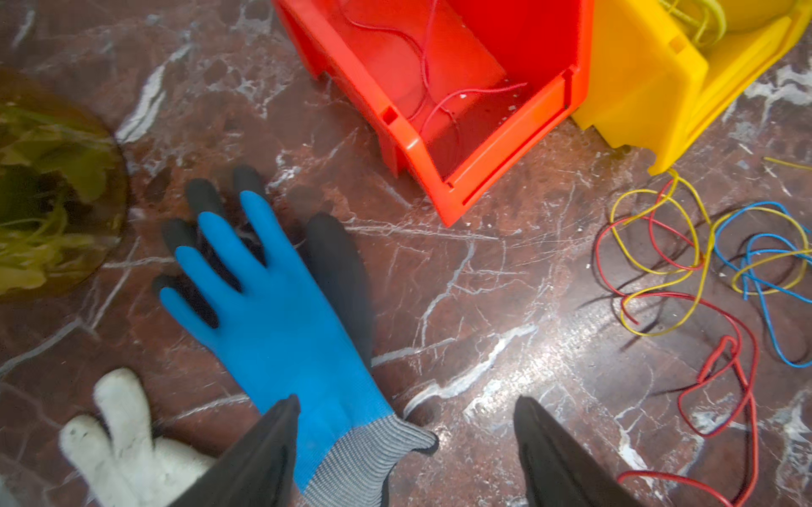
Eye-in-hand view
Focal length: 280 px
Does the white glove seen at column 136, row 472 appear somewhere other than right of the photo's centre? yes
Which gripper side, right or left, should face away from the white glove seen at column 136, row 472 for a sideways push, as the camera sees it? right
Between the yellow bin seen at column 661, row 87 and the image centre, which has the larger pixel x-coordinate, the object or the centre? the object
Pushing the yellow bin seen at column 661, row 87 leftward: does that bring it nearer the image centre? yes
